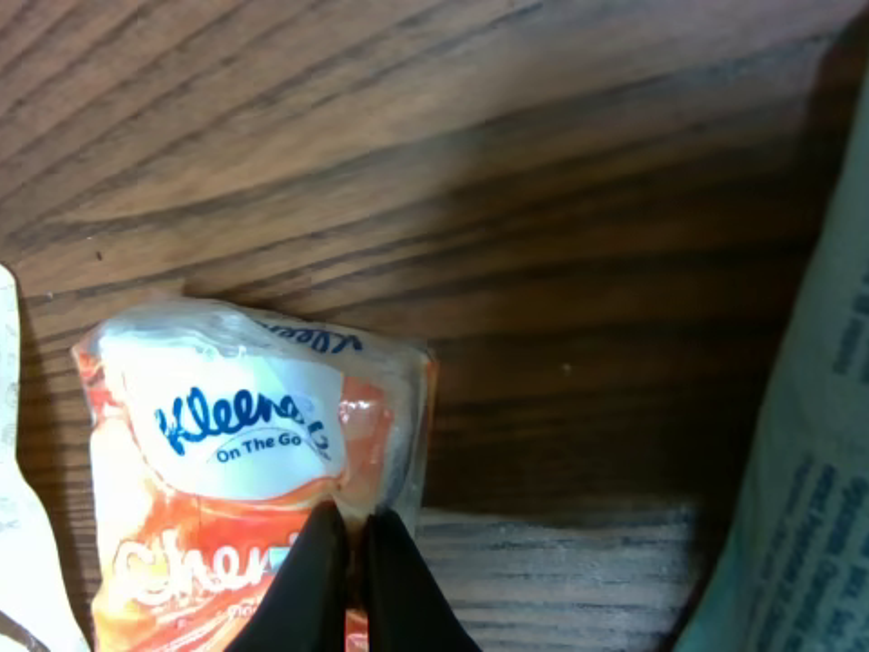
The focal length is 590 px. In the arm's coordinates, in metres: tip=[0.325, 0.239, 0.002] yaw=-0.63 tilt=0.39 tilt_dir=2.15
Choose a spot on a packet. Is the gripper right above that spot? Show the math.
Packet: at (263, 408)
Spot straight below the gripper: (390, 494)
Error right in the picture ≈ -0.012 m
Error up in the picture ≈ 0.025 m
Picture right, in the arm's axes = (cos(yaw), sin(yaw)) = (cos(-0.63), sin(-0.63)) = (0.808, -0.589)
Picture up, in the arm's axes = (-sin(yaw), cos(yaw)) = (0.589, 0.808)
Move = error right * picture right + error up * picture up = -0.012 * (0.808, -0.589) + 0.025 * (0.589, 0.808) = (0.005, 0.027) m
New position = tip + move = (0.325, 0.239) + (0.005, 0.027) = (0.330, 0.266) m
Distance to move = sqrt(0.005^2 + 0.027^2) = 0.027 m
Lined up (within 0.02 m)? 0.027 >= 0.02, so no
